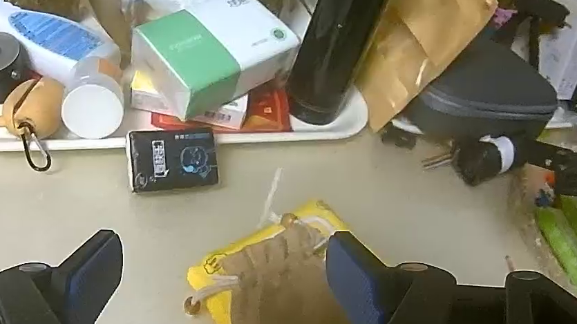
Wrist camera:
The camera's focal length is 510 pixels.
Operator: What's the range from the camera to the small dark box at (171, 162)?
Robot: Approximately 16.5 in.
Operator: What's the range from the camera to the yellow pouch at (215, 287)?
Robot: Approximately 13.2 in.
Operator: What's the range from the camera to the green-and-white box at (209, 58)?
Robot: Approximately 17.4 in.
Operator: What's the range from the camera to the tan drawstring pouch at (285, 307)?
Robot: Approximately 12.9 in.
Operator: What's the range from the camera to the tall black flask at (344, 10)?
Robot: Approximately 17.8 in.
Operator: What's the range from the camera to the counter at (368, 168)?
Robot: Approximately 20.0 in.
